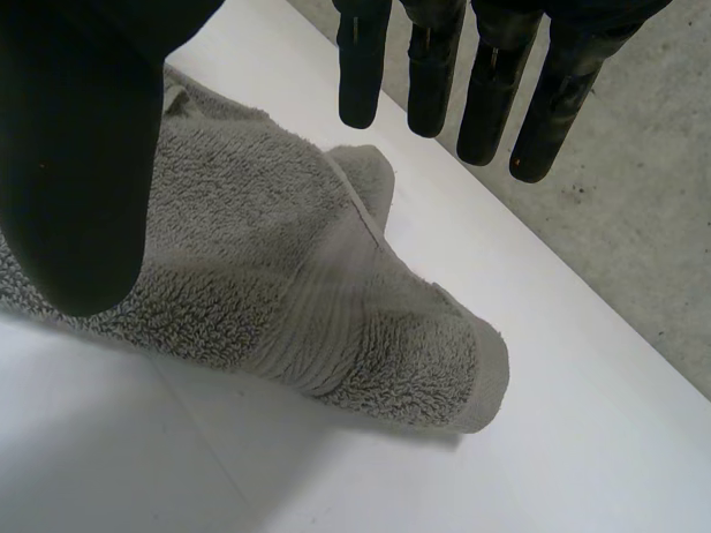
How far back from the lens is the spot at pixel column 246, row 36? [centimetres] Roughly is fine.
I'd estimate 55 centimetres.
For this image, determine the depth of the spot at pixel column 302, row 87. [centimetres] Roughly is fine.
Depth: 53 centimetres.
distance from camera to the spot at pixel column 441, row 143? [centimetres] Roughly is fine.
Maybe 65 centimetres.
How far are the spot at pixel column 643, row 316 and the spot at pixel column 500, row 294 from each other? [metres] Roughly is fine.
Roughly 0.29 metres in a straight line.
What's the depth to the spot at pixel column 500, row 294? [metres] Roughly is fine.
I'd say 0.39 metres.
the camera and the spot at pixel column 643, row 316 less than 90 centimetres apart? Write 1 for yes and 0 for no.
1
